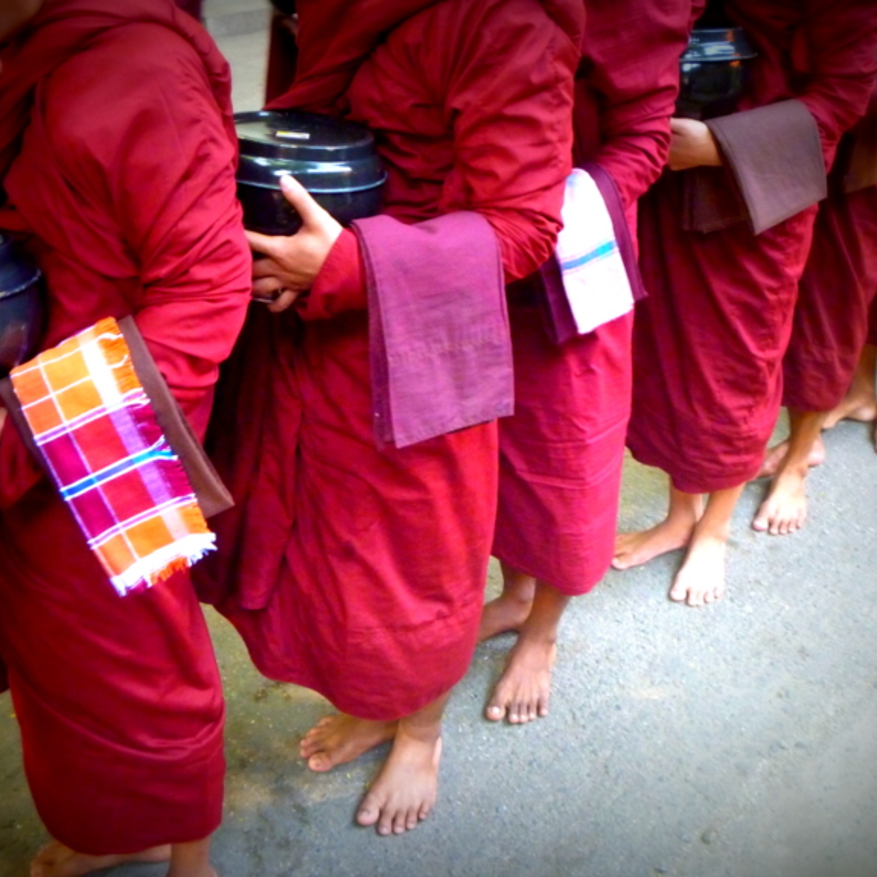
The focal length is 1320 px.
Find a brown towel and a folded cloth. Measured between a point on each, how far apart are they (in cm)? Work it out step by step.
Brown towel: pixel (166, 420), depth ≈ 158.5 cm
Folded cloth: pixel (113, 459), depth ≈ 156.0 cm
Difference across the image ≈ 7.4 cm
Depth difference = 158.5 - 156.0 = 2.5 cm
Total distance = √(difference across the image² + depth difference²) = √(7.4² + 2.5²) = 7.8 cm
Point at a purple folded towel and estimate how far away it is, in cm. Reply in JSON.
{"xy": [434, 325], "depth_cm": 175.8}
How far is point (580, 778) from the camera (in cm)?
236.7
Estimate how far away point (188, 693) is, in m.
1.830
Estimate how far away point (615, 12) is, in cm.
205.0
